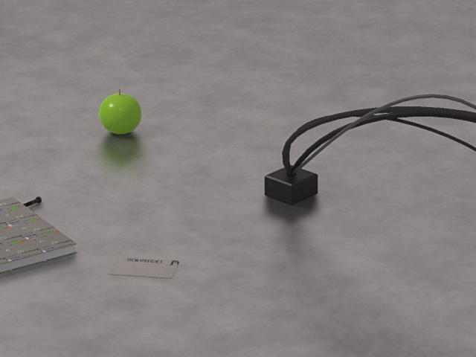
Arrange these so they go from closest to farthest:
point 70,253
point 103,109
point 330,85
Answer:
point 70,253 → point 103,109 → point 330,85

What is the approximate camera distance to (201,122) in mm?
3146

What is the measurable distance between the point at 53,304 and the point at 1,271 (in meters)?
0.123

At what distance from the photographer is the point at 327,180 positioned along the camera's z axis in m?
2.927

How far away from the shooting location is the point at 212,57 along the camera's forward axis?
3424 mm

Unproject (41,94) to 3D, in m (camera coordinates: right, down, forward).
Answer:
(-0.321, -0.137, 3.266)

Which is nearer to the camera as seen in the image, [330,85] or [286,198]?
[286,198]

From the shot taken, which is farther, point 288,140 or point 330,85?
point 330,85

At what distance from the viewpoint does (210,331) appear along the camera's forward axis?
2.491 metres

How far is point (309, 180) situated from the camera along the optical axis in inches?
112.49

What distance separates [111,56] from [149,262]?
0.830m

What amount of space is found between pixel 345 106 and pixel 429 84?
0.570 ft

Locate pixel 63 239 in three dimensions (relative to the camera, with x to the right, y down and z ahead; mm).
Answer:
(-236, 83, 2712)

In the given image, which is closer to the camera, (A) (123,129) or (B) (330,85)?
(A) (123,129)

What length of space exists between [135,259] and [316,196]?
32.3 cm

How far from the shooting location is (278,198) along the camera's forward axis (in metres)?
2.858

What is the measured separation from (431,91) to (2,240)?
34.27 inches

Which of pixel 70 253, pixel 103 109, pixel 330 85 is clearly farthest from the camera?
pixel 330 85

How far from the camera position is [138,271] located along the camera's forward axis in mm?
2651

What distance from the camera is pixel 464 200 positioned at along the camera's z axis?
285.5cm

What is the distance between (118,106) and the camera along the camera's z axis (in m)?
3.069

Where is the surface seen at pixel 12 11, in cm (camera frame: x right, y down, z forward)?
(-41.3, -30.6, 366.6)

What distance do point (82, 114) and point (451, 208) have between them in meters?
0.667
